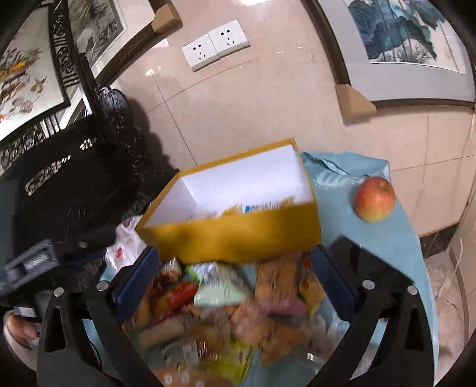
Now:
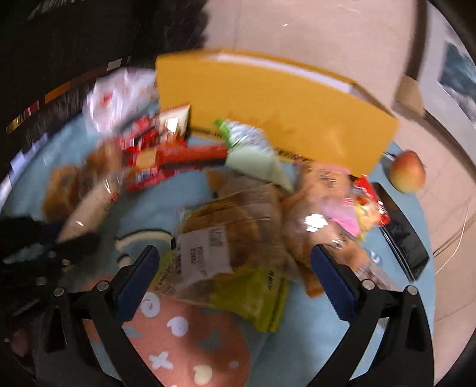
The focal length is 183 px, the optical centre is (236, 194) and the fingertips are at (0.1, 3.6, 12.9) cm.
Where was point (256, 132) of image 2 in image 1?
[212, 267]
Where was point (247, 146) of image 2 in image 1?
[207, 283]
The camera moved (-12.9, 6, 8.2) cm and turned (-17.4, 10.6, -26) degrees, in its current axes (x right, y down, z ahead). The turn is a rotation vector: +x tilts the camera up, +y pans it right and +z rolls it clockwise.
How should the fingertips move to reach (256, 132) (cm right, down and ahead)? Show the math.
In image 1: (212, 267)
Lens distortion: small
Corrected for the turn = (212, 267) rotated by (17.4, -10.6, 26) degrees = (162, 187)
Shift in x = 162 - 256 = -94 px
Pixels from centre = 162 - 236 = -74 px
Depth = (focal length · move right - pixels from centre · move ahead) / shift = (183 · (-12.9) - (-74) · 8.2) / (-94) = (-2360.7 - (-606.8)) / (-94) = -1753.9 / (-94) = 18.7 cm
Right of the camera ≈ 2.2 cm
Down from the camera ≈ -6.7 cm
Offset = (right, down, depth) - fingertips = (2.2, -6.7, 18.7) - (0.1, 3.6, 12.9) = (2.1, -10.3, 5.8) cm
If I closed now, would that point be between the fingertips? no
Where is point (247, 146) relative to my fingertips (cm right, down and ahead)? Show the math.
In image 1: (207, 283)
Lens distortion: too large to triangulate
Depth by eye ≈ 15.8 cm
Right of the camera ≈ 1.0 cm
Down from the camera ≈ -4.3 cm
Offset = (right, down, depth) - fingertips = (1.0, -4.3, 15.8) - (0.1, 3.6, 12.9) = (0.9, -7.9, 2.9) cm
If I closed now, would that point be between the fingertips? no
